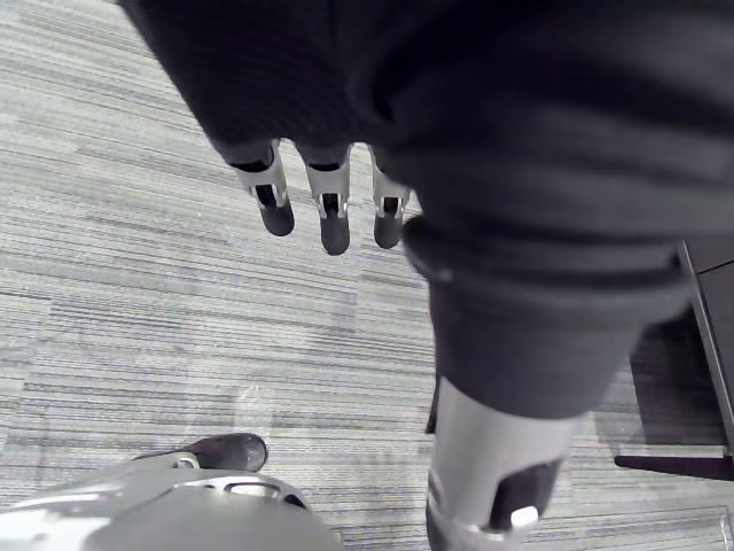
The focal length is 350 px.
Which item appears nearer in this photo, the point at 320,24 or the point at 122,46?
the point at 320,24

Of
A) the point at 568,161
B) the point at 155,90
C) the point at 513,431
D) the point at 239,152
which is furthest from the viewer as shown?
the point at 155,90

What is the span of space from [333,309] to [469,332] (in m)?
0.529

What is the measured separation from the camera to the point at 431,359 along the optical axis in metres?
0.634

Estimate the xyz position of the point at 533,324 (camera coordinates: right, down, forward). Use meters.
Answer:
(0.028, 0.007, 0.063)

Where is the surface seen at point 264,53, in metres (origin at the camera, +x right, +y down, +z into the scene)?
(-0.022, -0.046, 0.069)

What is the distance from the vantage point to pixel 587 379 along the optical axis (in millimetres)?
70

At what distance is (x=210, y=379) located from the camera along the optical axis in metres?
0.507

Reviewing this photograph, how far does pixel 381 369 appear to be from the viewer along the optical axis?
1.954 feet

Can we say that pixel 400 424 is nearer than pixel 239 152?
No

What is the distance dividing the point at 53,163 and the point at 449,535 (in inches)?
27.25

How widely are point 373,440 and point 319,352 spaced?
0.165 m

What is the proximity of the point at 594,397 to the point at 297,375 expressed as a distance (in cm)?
51.5

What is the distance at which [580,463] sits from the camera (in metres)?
0.684

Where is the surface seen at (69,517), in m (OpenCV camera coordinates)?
(-0.148, 0.110, 0.165)

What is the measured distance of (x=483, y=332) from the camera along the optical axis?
0.068 meters

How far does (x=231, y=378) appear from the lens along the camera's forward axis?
0.515m

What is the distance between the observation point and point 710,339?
0.633 metres

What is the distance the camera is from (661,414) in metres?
0.790

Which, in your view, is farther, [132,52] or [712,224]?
[132,52]

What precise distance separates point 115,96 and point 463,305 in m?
0.730

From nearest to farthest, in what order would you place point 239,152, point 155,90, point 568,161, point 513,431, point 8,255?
1. point 568,161
2. point 513,431
3. point 239,152
4. point 8,255
5. point 155,90

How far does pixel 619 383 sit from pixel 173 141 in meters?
0.999
